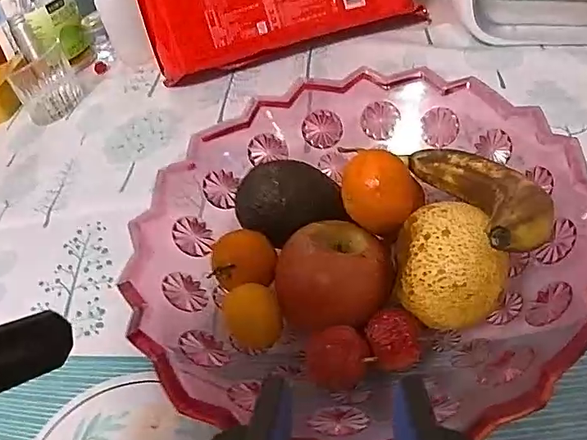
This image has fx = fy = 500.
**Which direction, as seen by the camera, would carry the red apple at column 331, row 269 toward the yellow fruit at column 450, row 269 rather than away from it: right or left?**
right

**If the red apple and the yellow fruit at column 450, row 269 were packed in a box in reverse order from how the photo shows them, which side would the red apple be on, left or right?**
right

